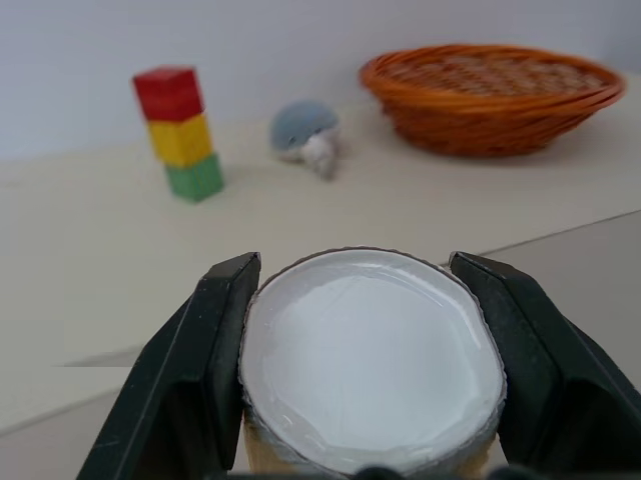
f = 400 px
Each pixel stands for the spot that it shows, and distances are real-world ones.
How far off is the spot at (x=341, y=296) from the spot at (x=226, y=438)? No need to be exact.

35 millimeters

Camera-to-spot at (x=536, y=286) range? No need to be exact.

76 millimeters

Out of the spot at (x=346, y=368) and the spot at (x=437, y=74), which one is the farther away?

the spot at (x=437, y=74)

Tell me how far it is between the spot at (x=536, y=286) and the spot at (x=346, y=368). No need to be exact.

40 millimeters

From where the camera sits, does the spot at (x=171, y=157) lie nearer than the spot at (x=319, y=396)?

nope

